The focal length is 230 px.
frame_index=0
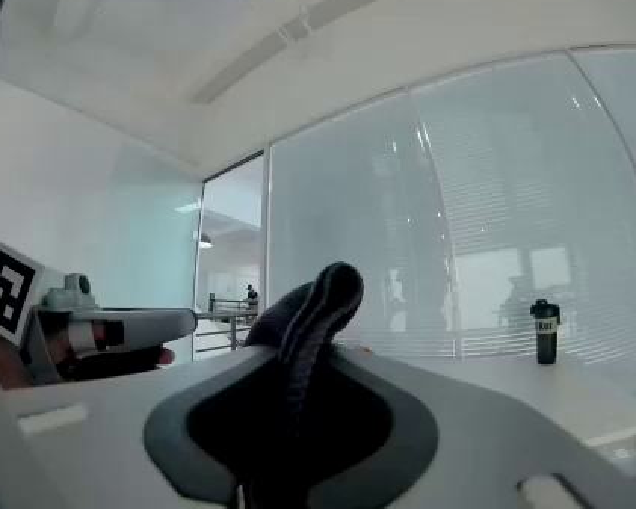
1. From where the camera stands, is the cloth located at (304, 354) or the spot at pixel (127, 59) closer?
cloth located at (304, 354)
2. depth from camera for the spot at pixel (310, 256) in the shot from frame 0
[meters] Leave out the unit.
1.36
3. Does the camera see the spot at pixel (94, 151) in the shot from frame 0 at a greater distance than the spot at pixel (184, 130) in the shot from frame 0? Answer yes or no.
No
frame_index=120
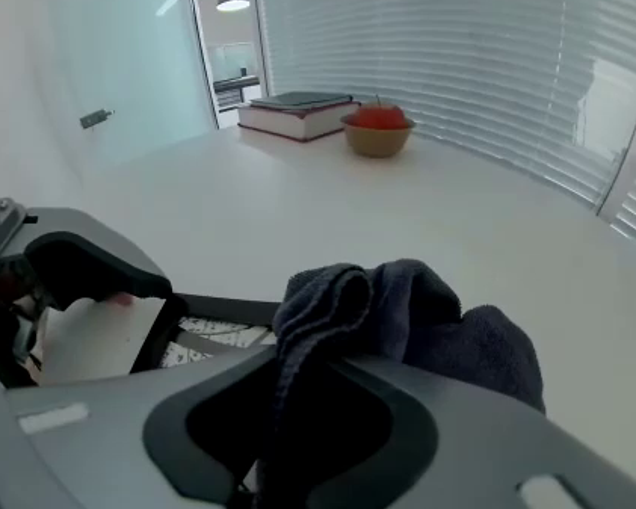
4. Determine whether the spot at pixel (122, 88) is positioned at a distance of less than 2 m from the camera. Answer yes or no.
Yes
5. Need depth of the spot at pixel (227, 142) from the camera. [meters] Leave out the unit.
0.43
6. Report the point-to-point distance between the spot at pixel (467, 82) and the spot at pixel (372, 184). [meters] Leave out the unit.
0.32
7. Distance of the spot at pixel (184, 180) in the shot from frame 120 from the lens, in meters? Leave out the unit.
0.30
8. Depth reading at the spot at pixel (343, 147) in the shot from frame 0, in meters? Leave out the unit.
1.31
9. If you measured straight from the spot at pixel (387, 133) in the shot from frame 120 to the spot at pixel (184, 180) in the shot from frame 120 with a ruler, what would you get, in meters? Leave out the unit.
0.30
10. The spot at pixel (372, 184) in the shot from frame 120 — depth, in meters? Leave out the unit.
0.27
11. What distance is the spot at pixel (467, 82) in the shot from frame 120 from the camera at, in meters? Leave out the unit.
0.32
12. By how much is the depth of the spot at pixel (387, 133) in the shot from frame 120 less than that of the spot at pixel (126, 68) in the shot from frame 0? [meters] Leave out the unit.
1.01
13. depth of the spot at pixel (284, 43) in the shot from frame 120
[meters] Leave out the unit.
0.60
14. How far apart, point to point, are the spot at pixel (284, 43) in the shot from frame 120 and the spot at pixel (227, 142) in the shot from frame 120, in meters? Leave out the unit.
0.53
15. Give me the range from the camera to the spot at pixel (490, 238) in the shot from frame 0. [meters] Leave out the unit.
0.85
